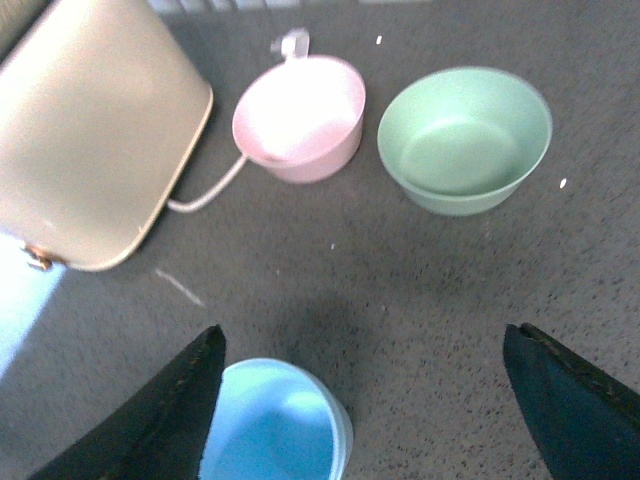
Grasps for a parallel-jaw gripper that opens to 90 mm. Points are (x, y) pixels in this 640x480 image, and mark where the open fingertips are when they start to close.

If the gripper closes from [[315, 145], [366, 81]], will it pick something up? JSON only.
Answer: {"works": true}

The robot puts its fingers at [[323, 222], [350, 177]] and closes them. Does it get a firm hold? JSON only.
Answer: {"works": false, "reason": "finger_hits_object"}

